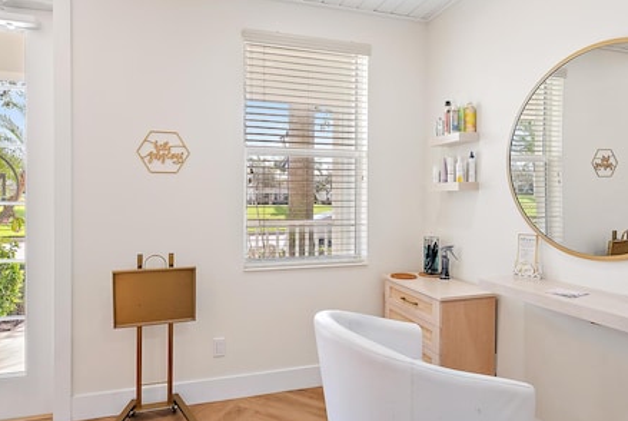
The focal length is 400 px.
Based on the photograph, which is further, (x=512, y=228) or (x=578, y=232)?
(x=512, y=228)

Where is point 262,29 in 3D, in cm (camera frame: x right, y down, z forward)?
(-36, -123, 272)

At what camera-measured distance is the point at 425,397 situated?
4.31ft

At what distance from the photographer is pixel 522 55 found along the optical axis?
2352 mm

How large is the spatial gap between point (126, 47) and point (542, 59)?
7.88ft

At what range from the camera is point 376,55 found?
3.02 m

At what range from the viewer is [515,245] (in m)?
2.38

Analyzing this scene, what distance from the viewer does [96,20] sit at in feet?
7.76

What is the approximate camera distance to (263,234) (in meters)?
2.81

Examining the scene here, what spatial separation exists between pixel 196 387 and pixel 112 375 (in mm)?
529

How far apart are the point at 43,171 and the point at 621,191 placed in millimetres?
3068

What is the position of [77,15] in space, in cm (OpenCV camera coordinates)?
(-141, -116, 233)

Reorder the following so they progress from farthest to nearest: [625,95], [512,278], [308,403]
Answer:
[308,403], [512,278], [625,95]

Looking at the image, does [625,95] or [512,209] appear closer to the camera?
[625,95]

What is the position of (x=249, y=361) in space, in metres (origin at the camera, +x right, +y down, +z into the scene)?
(-0.45, 1.04, 2.75)

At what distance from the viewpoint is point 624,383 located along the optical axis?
1.85 m

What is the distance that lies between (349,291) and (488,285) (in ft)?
3.56

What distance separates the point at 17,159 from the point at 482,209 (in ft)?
9.51

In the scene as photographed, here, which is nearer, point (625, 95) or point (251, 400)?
point (625, 95)

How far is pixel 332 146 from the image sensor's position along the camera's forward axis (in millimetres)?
2970

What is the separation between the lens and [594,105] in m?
2.00

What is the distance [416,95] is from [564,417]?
226 cm

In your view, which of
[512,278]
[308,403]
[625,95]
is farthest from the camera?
[308,403]
